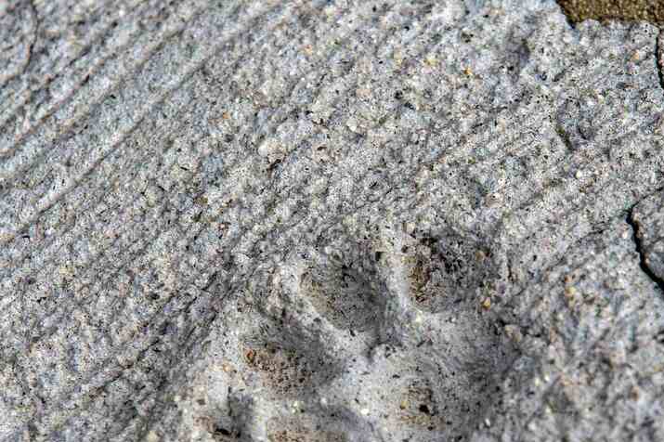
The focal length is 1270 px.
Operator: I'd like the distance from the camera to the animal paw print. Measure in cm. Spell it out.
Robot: Twenty-six centimetres
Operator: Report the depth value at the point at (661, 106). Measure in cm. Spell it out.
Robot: Twenty-eight centimetres
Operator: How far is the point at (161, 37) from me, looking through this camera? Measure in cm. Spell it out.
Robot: Thirty centimetres
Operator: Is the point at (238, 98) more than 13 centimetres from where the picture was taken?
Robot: Yes
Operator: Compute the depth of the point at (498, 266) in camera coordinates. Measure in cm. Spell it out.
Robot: Twenty-six centimetres
